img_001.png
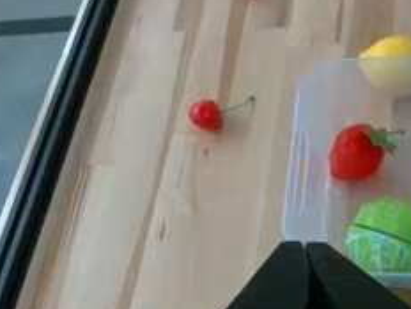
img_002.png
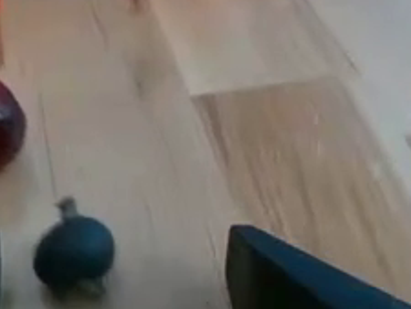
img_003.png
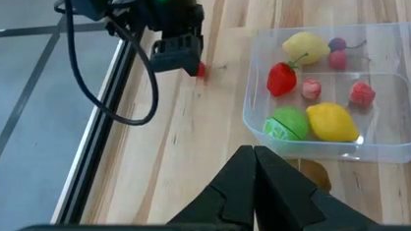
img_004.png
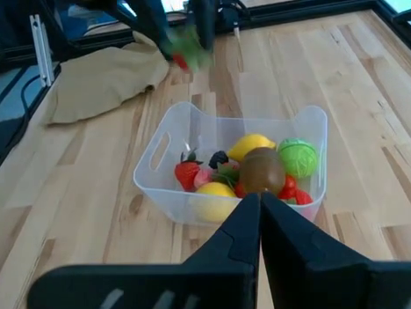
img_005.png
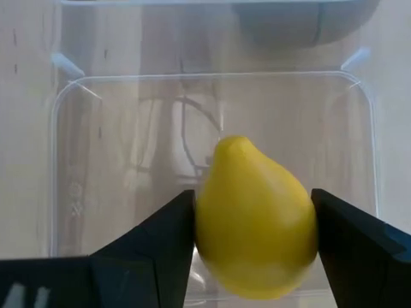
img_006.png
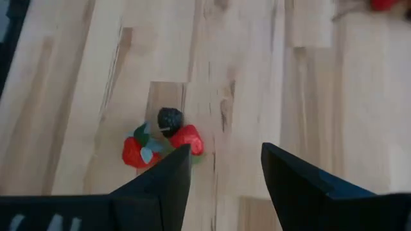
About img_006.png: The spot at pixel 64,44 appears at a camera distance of 248 mm.
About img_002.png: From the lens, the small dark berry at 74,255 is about 109 mm away.
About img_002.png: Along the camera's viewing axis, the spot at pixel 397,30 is 182 mm out.
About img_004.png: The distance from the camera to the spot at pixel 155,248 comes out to 337 mm.
